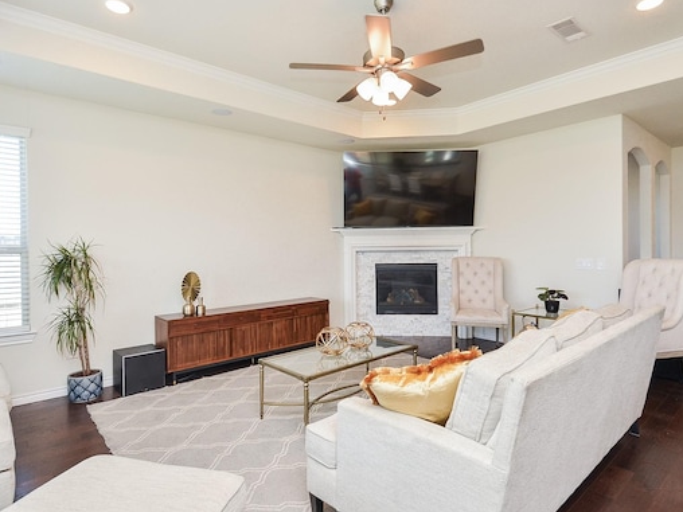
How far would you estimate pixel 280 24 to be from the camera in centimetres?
335

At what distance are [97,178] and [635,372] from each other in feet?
15.2

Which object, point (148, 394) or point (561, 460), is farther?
point (148, 394)

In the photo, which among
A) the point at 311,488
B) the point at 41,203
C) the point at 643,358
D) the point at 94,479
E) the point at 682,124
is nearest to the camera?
the point at 94,479

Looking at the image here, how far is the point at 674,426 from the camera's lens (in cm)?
310

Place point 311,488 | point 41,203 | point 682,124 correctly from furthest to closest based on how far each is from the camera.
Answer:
point 682,124 → point 41,203 → point 311,488

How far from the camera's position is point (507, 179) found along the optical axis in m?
5.70

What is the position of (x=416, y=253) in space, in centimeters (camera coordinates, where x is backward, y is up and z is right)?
(-635, 4, 110)

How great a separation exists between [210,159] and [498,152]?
371 centimetres

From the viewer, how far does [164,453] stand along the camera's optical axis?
9.21 ft

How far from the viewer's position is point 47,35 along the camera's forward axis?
3246mm

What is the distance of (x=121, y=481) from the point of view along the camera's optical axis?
65.7 inches

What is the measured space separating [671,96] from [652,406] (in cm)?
291

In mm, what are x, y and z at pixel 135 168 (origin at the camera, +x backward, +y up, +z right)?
(-4407, 888, -2100)

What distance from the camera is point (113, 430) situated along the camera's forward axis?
316 centimetres

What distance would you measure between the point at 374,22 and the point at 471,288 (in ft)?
12.9

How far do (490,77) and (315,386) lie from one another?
11.6 feet

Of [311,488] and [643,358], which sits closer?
[311,488]

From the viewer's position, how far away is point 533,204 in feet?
17.9

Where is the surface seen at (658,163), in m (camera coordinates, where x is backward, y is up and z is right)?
(-5.96, 1.29, 4.40)

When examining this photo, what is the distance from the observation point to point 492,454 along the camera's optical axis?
4.84ft

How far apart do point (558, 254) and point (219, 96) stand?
167 inches

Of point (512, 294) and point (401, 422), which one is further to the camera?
point (512, 294)
